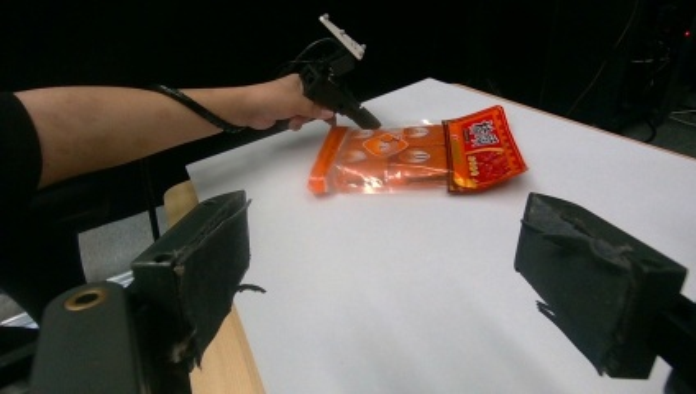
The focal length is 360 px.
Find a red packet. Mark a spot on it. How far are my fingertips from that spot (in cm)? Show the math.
Where the fingertips would meet: at (375, 217), depth: about 11.2 cm
Red packet: at (485, 156), depth: about 42.9 cm
Forward = object depth - fingertip depth = 42.9 - 11.2 = 31.7 cm
Right of the fingertips: about 15.7 cm
Down from the fingertips: about -5.4 cm
Total distance = sqrt(forward^2 + right^2 + down^2) = sqrt(31.7^2 + 15.7^2 + (-5.4)^2) = 35.8 cm
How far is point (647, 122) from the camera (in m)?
1.526
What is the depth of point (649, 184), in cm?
37.3
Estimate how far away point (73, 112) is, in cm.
36.6
